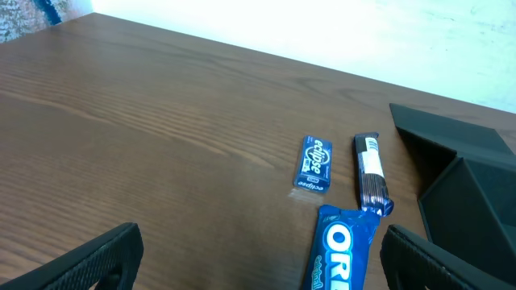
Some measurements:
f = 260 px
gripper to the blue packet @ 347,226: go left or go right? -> It's right for the blue packet @ 347,226.
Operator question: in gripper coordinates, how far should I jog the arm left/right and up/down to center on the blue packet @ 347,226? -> Move the gripper 78 mm right and 96 mm down.
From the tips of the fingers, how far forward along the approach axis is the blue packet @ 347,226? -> Approx. 108 mm.
